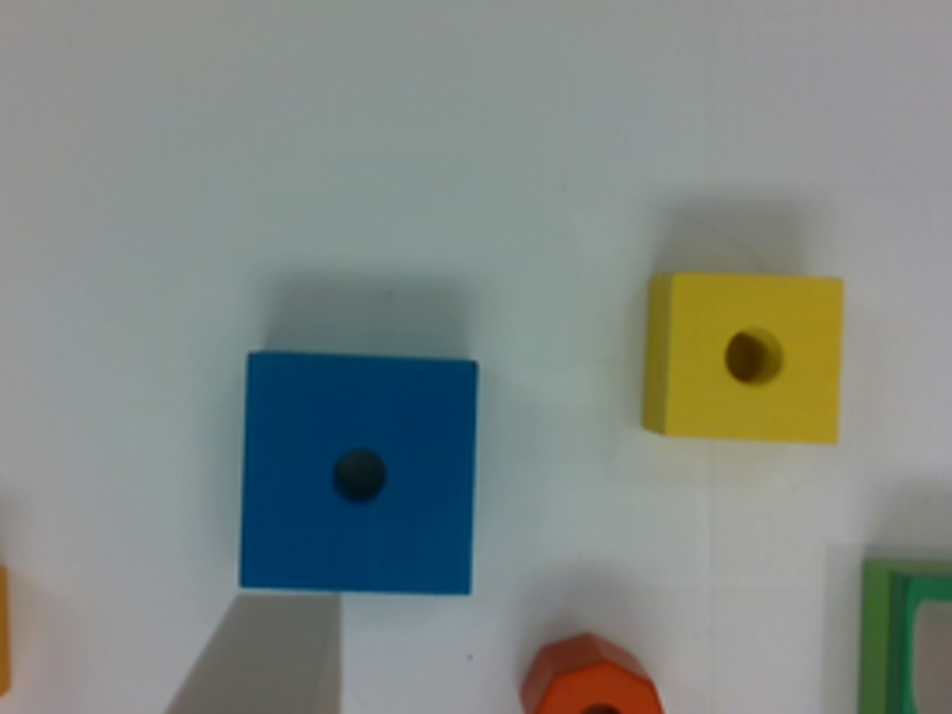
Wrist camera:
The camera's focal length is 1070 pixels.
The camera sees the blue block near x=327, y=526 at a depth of 0.319 m.
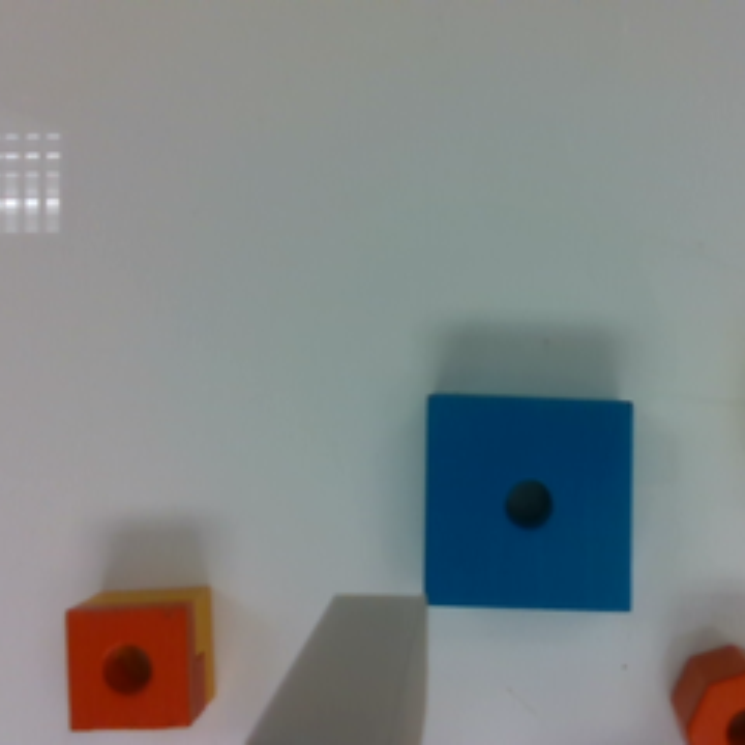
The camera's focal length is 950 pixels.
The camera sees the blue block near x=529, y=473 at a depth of 0.317 m.
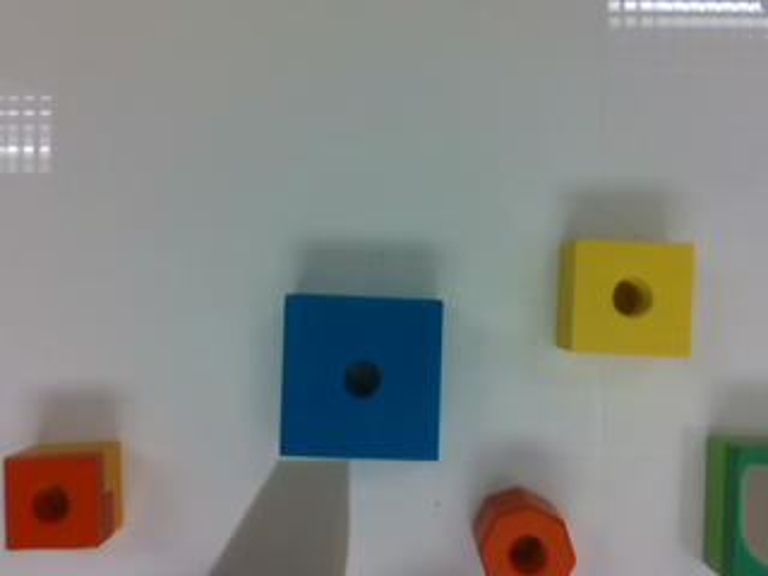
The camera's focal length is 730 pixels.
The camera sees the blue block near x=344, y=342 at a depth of 0.319 m.
